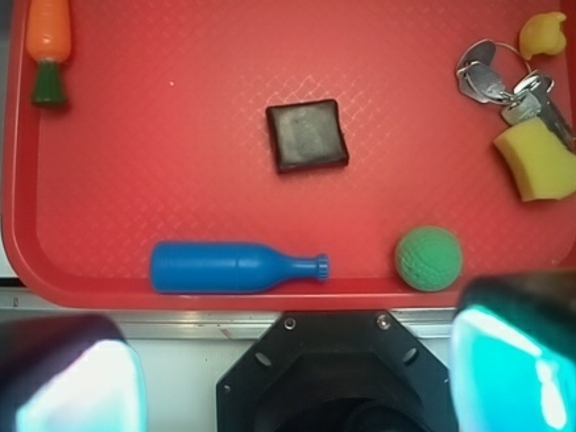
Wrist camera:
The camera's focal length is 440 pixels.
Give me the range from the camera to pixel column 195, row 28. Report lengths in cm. About 29.3cm
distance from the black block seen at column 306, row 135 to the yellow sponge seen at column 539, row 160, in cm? About 15.5cm
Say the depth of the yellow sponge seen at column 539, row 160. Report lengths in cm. About 27.6cm
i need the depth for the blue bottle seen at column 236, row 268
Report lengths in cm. About 26.9cm
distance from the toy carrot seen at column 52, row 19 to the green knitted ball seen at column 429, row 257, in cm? About 29.1cm
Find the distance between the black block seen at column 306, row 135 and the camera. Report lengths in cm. About 28.1cm
